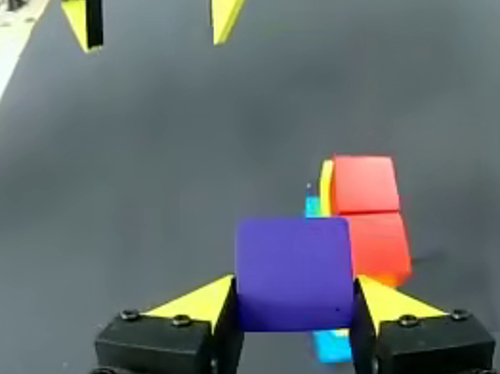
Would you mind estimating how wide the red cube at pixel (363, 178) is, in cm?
3.1 centimetres
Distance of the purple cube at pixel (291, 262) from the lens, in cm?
9.8 centimetres
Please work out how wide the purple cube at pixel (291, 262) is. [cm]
2.9 centimetres
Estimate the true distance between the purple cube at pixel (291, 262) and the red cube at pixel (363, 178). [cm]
10.1 centimetres
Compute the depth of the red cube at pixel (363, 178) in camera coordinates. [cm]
19.3 centimetres
